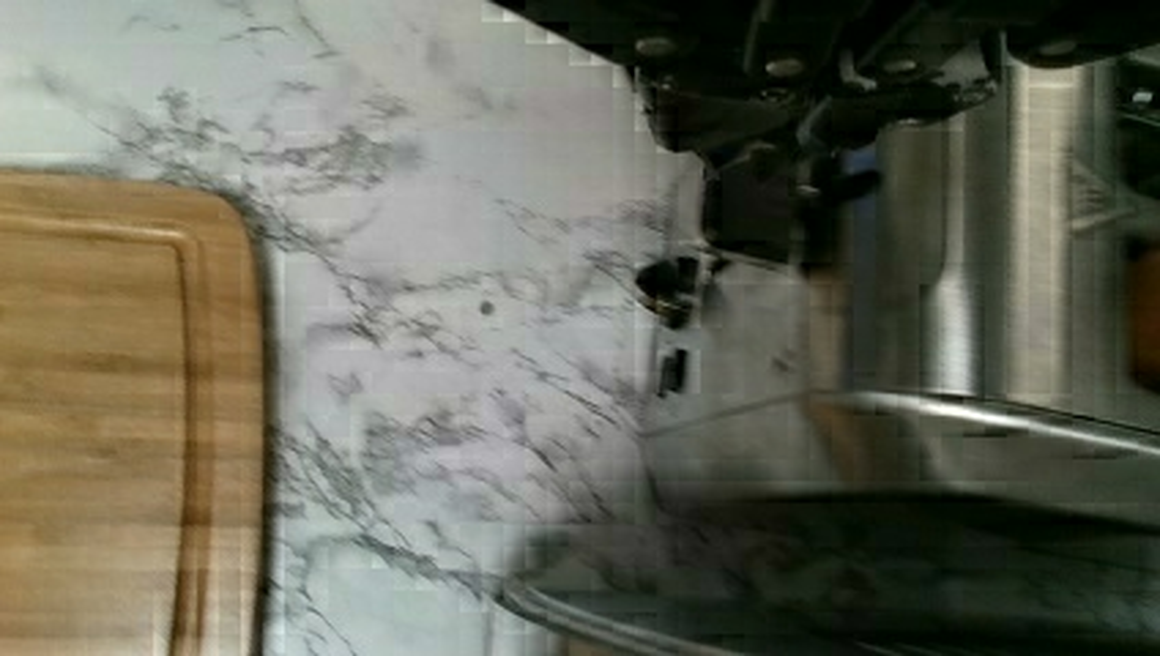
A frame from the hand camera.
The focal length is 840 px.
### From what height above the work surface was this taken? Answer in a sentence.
The camera is 13.6 inches above the work surface.

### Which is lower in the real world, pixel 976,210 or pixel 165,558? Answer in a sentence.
Of pixel 976,210 and pixel 165,558, pixel 165,558 is lower.

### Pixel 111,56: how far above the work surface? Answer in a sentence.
Pixel 111,56 is 0.0 inches above the work surface.

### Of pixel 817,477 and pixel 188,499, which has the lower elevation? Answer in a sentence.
Of pixel 817,477 and pixel 188,499, pixel 188,499 is lower.

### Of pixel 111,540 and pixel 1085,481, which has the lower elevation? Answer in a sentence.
Of pixel 111,540 and pixel 1085,481, pixel 111,540 is lower.

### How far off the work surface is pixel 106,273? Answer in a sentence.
Pixel 106,273 is 0.8 inches above the work surface.

